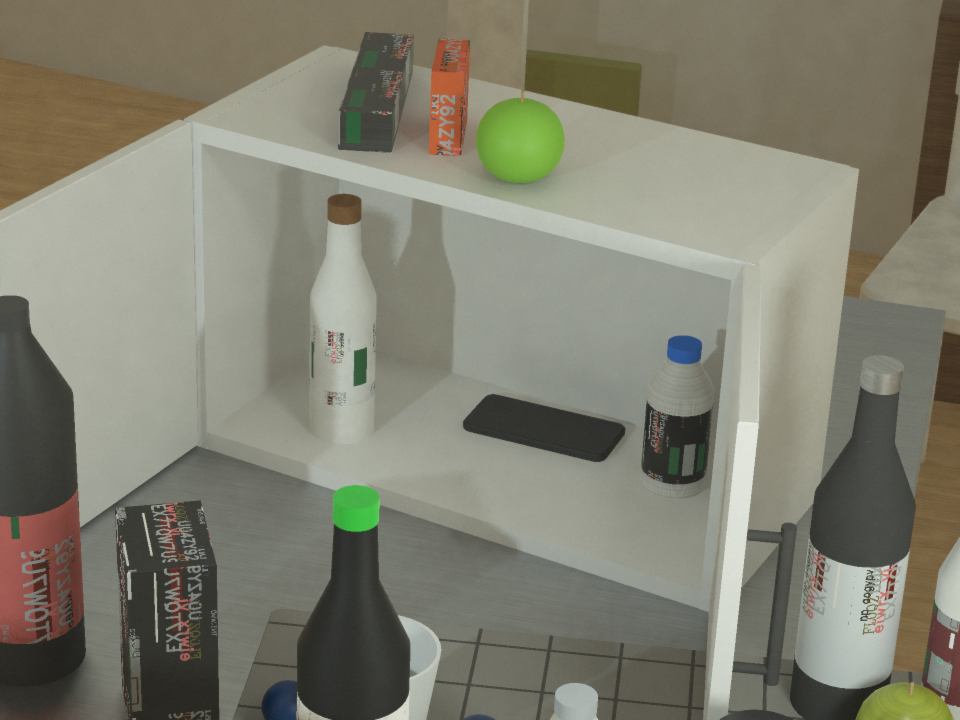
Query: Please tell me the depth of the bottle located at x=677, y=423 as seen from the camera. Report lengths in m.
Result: 2.02 m
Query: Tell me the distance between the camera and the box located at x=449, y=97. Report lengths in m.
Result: 1.93 m
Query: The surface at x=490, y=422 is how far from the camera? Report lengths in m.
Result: 2.15 m
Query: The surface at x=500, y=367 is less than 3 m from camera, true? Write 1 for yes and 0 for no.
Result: 1
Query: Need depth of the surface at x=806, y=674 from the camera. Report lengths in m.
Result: 1.79 m
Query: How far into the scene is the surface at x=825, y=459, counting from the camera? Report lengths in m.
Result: 2.17 m
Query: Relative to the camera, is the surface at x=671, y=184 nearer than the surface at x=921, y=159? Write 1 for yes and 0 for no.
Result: 1
